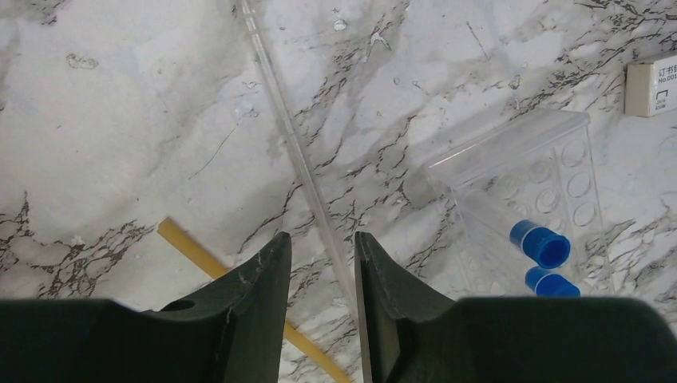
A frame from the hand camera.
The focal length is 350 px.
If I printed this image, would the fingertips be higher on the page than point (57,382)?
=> yes
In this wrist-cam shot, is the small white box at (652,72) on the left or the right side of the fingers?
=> right
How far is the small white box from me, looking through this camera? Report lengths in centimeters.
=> 18.7
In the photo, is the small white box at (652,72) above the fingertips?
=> yes
